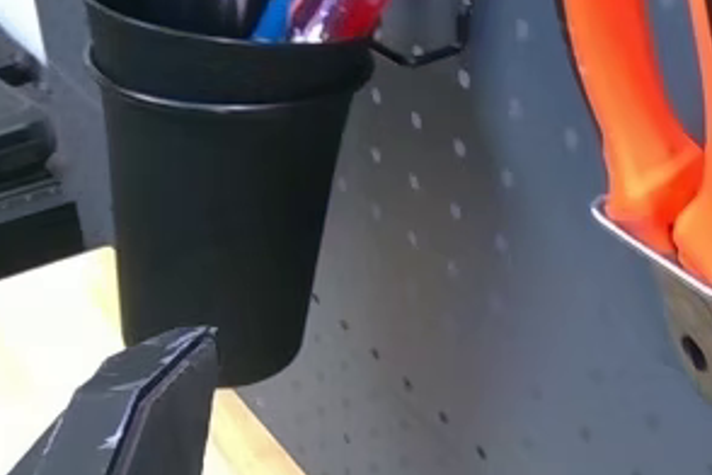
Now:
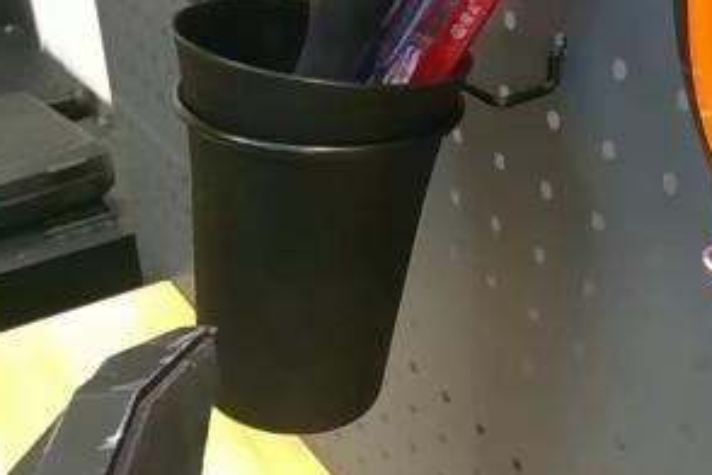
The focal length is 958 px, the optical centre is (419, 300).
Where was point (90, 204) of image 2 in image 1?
[32, 170]
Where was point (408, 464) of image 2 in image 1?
[342, 420]
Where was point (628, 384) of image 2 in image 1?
[539, 334]
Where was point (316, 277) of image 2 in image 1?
[231, 234]
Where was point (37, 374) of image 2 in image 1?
out of view
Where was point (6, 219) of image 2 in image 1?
out of view
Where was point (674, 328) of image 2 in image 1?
[579, 279]
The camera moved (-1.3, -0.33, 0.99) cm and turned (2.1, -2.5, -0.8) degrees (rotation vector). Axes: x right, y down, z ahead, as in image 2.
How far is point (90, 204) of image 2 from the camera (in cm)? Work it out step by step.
Same point in image 1: (32, 170)
Lens distortion: small
Without the rotation = (32, 170) rotated by (-2.1, 2.5, 0.8) degrees = (83, 202)
Disparity in x = 83 − 90 = -7 px, too small to triangulate
Depth by eye ≈ 101.4 cm
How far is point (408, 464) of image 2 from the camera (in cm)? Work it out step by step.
Same point in image 1: (342, 420)
Lens distortion: small
Without the rotation = (342, 420) rotated by (-2.1, 2.5, 0.8) degrees = (382, 455)
Disparity in x = 382 − 408 = -26 px
Pixels from centre = 382 − 419 = -37 px
Depth = (focal length × move right − pixels from centre × move ahead) ÷ disparity = (958 × (-1.3) − (-37) × 0.99) ÷ (-26) = (-1245.4 − (-36.63)) ÷ (-26) = -1208.77 ÷ (-26) = 46.5 cm
